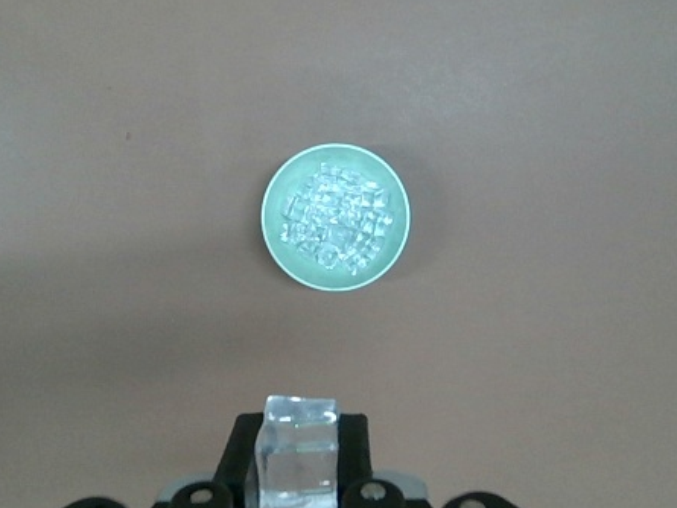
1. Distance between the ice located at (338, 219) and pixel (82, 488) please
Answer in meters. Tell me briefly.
About 0.400 m apart.
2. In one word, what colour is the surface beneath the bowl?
Brown
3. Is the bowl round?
Yes, it's round
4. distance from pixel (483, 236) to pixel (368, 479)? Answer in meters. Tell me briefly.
Close to 0.490 m.
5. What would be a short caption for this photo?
Gripper and bowl of clear chunks
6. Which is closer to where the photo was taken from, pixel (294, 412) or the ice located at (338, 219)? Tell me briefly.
It's pixel (294, 412).
